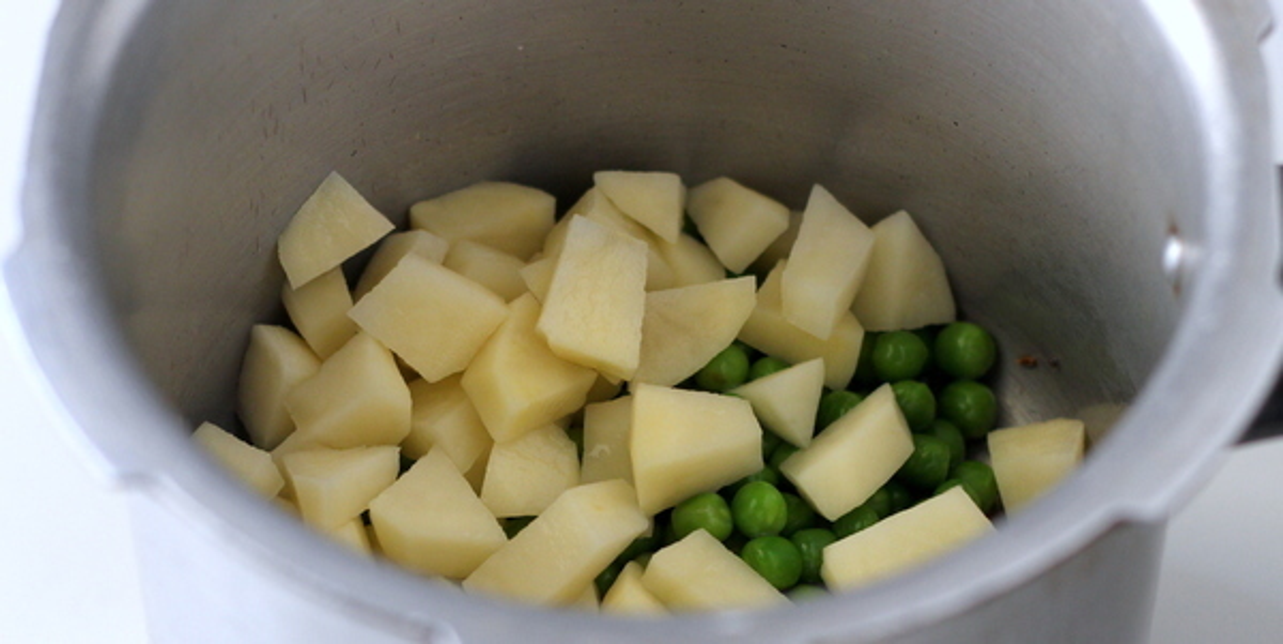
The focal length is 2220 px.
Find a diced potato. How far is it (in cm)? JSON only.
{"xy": [563, 546], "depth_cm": 32.8}
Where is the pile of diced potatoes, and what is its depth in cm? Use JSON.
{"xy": [599, 358], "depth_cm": 34.6}
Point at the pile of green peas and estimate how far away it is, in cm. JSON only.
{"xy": [926, 471], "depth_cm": 36.3}
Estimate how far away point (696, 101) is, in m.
0.378
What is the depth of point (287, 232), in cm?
35.7
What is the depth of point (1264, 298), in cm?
27.4
